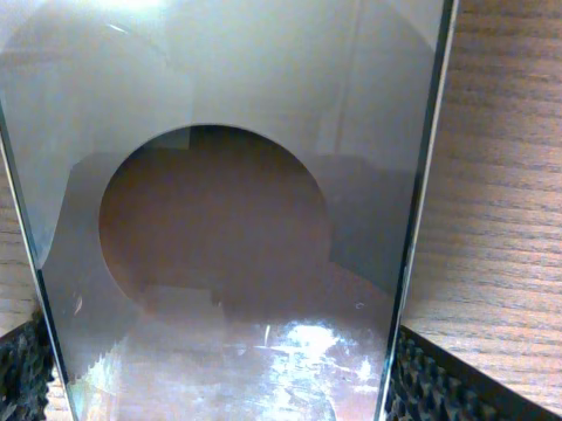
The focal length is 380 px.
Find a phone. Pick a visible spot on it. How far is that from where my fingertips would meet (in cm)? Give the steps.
Where the fingertips would meet: at (221, 345), depth ≈ 9.5 cm
Phone: at (216, 124), depth ≈ 6.9 cm
Forward = object depth − fingertip depth = 6.9 − 9.5 = -2.6 cm
Right of the fingertips ≈ -0.1 cm
Down from the fingertips ≈ -4.9 cm
Distance = √(forward² + right² + down²) = √((-2.6)² + (-0.1)² + (-4.9)²) = 5.5 cm
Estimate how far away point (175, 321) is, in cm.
8.5
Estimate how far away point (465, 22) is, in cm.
6.7
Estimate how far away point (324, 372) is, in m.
0.09
